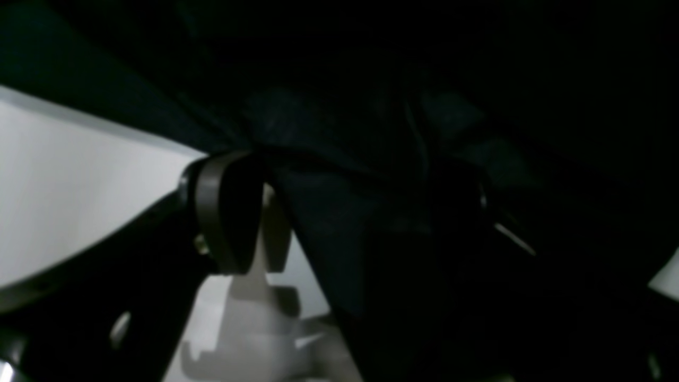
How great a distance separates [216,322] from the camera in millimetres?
147

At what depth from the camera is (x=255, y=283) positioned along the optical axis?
5.79 inches

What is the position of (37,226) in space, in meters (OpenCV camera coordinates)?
(-0.160, 0.019, 0.152)

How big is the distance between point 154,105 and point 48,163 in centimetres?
7.5

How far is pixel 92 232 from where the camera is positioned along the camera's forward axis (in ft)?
0.500

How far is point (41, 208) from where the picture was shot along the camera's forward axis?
15.2cm

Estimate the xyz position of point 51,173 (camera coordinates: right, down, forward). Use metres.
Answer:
(-0.152, -0.009, 0.151)

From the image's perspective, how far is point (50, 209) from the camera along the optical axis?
15.2 centimetres

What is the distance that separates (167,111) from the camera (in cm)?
13.3

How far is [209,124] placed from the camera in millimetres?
133

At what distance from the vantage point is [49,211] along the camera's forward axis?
15.2 cm

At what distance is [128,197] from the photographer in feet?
0.496

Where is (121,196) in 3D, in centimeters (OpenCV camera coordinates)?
(-11.4, 0.3, 15.1)
